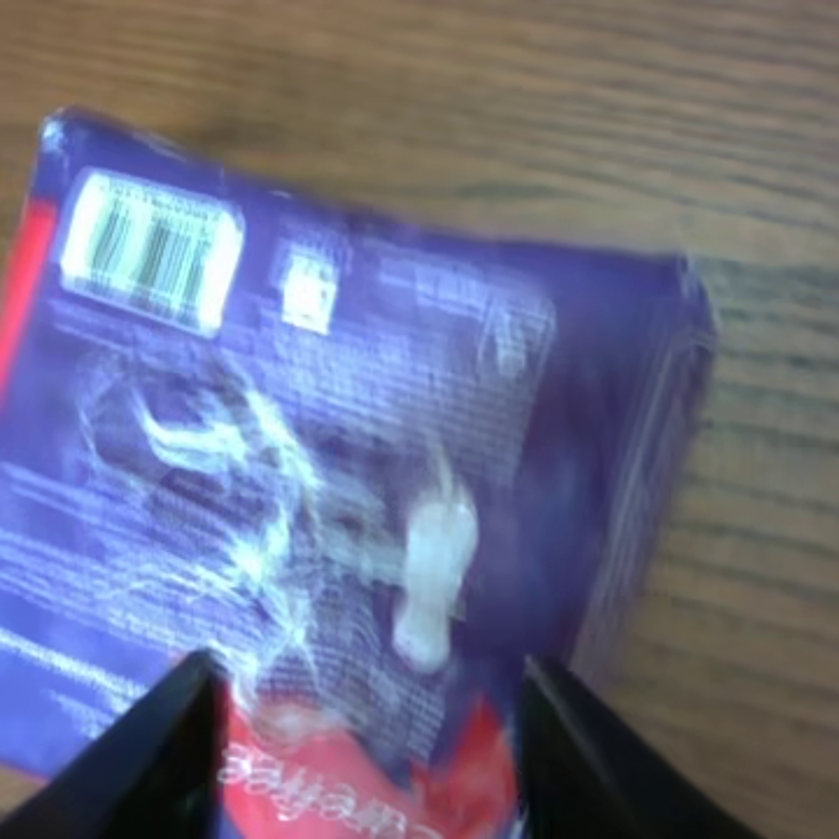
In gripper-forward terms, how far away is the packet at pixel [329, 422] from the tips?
8.2 centimeters
